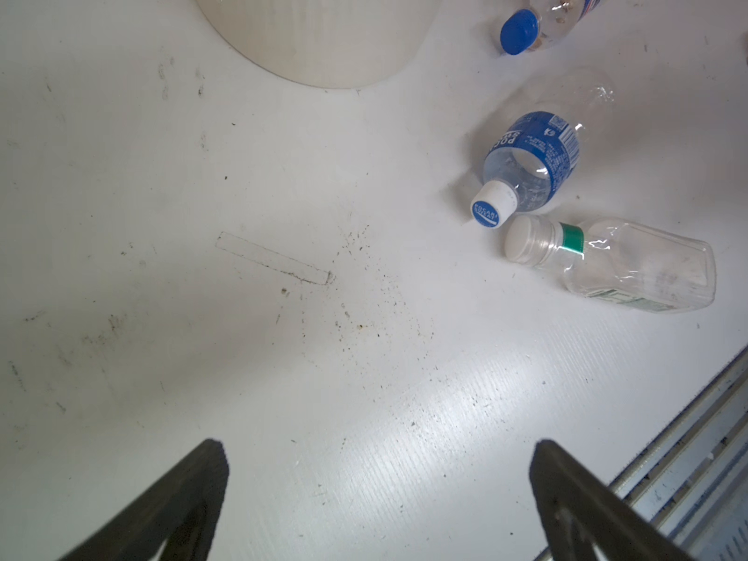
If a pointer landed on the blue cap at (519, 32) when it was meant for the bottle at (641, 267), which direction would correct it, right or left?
Right.
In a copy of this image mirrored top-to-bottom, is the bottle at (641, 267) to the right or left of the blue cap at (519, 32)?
Right.
